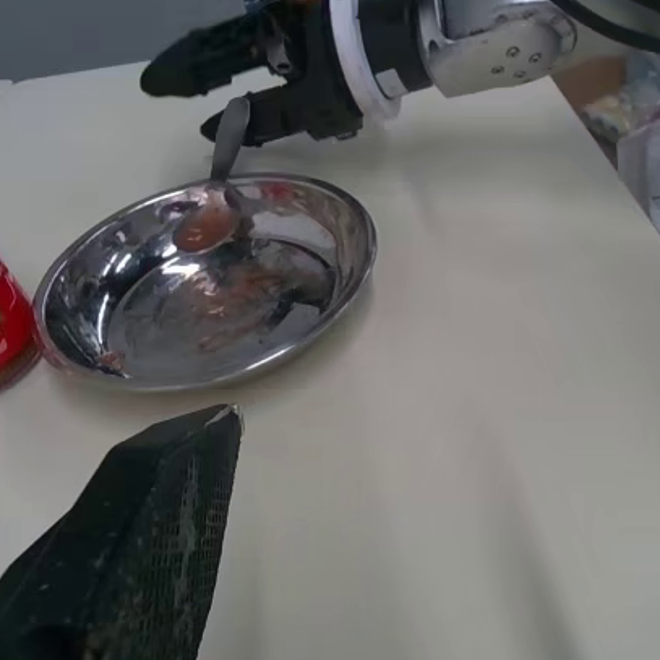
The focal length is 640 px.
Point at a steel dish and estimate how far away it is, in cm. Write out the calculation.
Position in the image: (317, 273)
Endpoints: (36, 310), (373, 258)
Size in pixels = sqrt((373 - 36)**2 + (310 - 258)**2) = 341 px
Physical size ~ 14.1 cm
Depth = focal length * physical size / size in pixels = 640 * 14.1 / 341 = 26.5 cm
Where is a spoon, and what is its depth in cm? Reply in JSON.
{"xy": [218, 169], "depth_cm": 34.5}
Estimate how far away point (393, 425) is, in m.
0.232
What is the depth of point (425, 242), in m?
0.307
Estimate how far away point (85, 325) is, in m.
0.274
